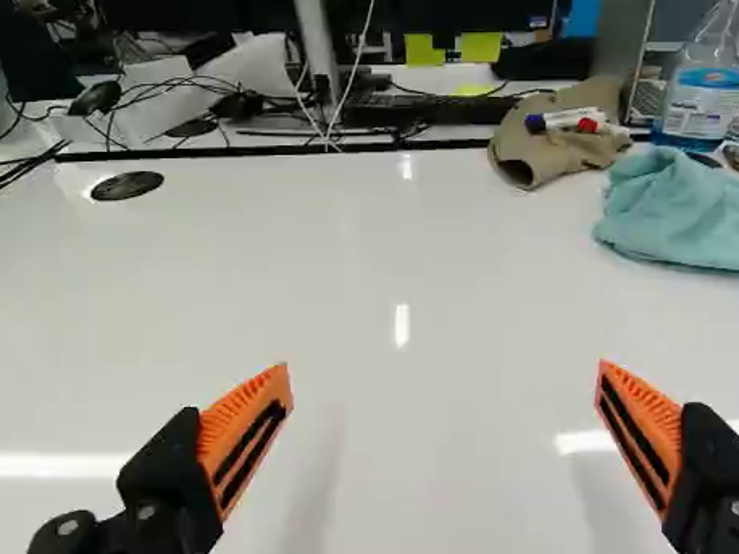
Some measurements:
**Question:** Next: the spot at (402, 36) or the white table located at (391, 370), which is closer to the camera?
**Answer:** The white table located at (391, 370)

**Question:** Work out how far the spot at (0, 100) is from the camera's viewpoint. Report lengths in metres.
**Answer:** 0.811 m

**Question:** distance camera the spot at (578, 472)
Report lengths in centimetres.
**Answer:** 21.1 cm

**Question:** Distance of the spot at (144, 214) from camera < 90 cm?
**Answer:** Yes

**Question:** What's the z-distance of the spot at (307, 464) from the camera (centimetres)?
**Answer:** 24.4 cm

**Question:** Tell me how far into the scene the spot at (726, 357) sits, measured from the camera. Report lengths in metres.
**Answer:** 0.256 m

